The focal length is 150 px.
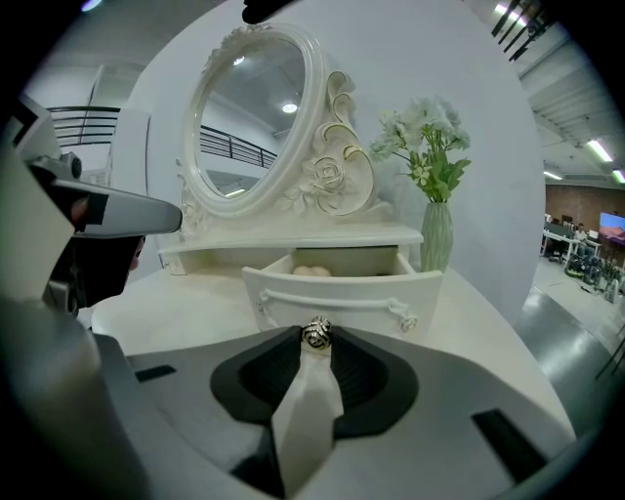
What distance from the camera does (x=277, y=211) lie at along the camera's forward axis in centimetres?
32.9

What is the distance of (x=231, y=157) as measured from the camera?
11.328ft

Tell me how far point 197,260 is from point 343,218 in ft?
1.494

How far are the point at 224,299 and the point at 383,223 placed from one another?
32.3cm

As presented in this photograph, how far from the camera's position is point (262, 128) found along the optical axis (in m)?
3.643

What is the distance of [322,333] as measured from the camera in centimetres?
9.7

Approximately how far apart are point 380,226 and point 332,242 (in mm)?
113

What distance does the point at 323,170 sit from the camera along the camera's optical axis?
25.2 cm

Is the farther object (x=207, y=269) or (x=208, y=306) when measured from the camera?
(x=207, y=269)

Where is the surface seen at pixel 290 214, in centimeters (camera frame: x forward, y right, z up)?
(32.1, -5.2, 8.5)

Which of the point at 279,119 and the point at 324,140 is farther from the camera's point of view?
the point at 279,119

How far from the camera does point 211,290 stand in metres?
0.274

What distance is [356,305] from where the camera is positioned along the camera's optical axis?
0.101 meters

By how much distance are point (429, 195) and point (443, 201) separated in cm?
2.7

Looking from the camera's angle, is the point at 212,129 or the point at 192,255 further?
the point at 212,129

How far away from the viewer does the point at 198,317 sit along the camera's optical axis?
0.189 meters

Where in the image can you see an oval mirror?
[249,118]

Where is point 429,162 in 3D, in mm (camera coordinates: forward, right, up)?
(141, 146, 114)
